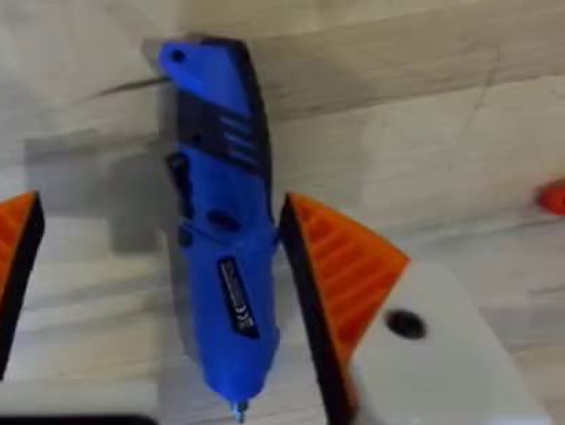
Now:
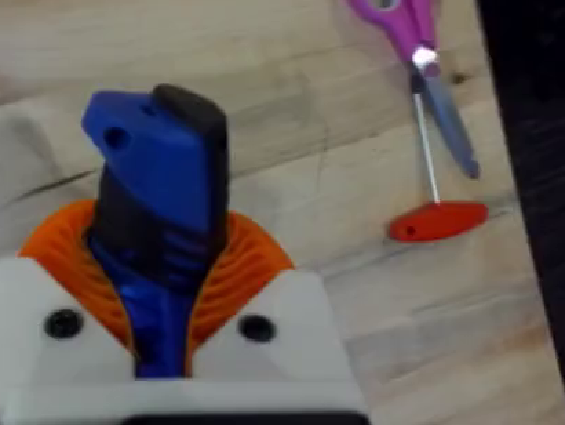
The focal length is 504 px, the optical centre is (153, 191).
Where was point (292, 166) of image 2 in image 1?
[441, 99]
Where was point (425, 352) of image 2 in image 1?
[535, 337]
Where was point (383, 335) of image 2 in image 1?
[492, 312]
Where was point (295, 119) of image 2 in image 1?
[461, 38]
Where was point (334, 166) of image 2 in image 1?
[493, 106]
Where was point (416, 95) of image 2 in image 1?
out of view
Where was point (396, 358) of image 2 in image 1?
[499, 338]
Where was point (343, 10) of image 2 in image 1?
out of view
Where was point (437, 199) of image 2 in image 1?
out of view
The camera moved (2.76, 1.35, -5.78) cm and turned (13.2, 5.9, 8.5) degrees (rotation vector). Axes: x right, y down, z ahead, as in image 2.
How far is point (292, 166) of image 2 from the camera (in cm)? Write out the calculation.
In image 1: (441, 99)
Lens distortion: small
Corrected for the turn = (441, 99) rotated by (-13.2, -5.9, -8.5) degrees = (363, 183)
Disparity in x = 363 − 292 = 71 px
Pixels from centre = 363 − 153 = 210 px
Depth = (focal length × move right − pixels from centre × move ahead) ÷ disparity = (504 × 2.76 − 210 × (-5.78)) ÷ 71 = (1391.04 − (-1213.8)) ÷ 71 = 2604.84 ÷ 71 = 36.7 cm
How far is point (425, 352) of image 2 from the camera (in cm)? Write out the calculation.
In image 1: (535, 337)
Lens distortion: small
Corrected for the turn = (535, 337) rotated by (-13.2, -5.9, -8.5) degrees = (511, 400)
Disparity in x = 511 − 425 = 86 px
Pixels from centre = 511 − 153 = 358 px
Depth = (focal length × move right − pixels from centre × move ahead) ÷ disparity = (504 × 2.76 − 358 × (-5.78)) ÷ 86 = (1391.04 − (-2069.24)) ÷ 86 = 3460.28 ÷ 86 = 40.2 cm
